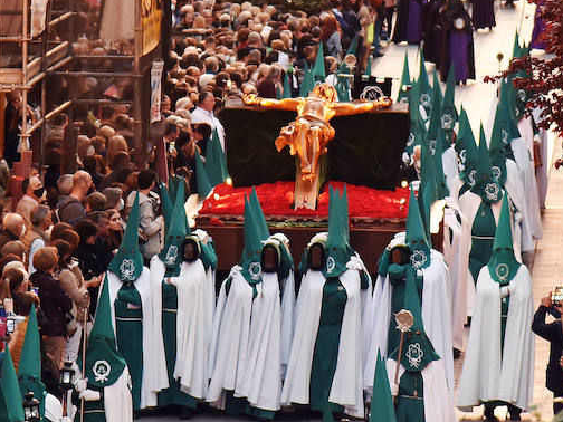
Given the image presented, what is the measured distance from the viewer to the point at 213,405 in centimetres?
1914

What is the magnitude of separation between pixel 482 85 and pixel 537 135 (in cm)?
1017

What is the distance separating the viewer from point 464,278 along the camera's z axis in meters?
21.6

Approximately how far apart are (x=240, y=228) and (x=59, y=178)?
368 cm

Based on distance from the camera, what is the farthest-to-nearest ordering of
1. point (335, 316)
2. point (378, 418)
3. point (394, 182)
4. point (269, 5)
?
point (269, 5), point (394, 182), point (335, 316), point (378, 418)

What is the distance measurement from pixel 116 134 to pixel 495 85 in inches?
538

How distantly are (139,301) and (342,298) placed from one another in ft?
5.03

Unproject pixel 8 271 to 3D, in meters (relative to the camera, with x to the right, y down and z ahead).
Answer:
(-1.91, 0.43, 16.89)

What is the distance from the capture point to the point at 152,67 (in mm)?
27096

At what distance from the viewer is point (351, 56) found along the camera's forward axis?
104 feet

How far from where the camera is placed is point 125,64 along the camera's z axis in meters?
28.1

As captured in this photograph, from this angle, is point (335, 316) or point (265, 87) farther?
point (265, 87)

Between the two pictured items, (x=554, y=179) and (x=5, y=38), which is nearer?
(x=5, y=38)

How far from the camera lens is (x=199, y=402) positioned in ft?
62.8

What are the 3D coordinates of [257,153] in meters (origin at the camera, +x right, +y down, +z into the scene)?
(-0.23, -0.55, 23.28)

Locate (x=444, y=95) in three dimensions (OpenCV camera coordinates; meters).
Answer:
(2.00, -1.42, 29.87)

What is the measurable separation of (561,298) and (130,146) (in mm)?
10961

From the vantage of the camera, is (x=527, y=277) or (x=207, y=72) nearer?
(x=527, y=277)

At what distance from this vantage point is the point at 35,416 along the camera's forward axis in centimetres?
1257

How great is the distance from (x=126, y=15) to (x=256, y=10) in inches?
315

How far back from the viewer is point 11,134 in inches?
1026

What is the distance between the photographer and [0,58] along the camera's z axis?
82.9ft

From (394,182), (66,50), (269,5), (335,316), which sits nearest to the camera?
(335,316)
